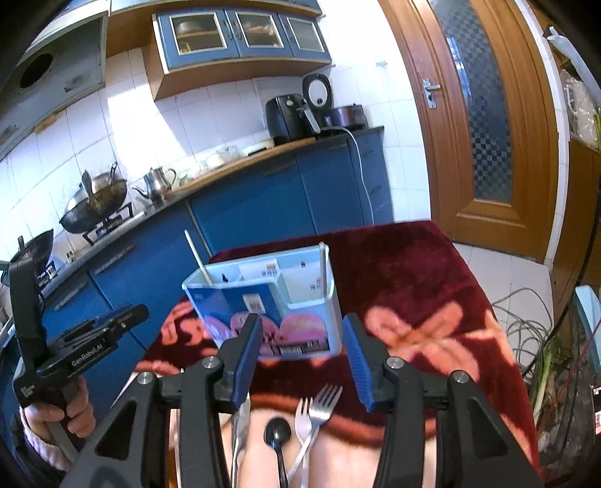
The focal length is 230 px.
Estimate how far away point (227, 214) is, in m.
0.731
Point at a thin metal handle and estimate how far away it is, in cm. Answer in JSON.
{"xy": [115, 258], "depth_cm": 49.3}
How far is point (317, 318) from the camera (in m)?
0.243
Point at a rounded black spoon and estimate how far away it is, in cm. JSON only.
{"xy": [278, 433], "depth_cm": 18.2}
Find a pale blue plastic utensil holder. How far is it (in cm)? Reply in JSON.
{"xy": [297, 329], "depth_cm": 25.1}
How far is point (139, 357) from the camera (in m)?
0.585
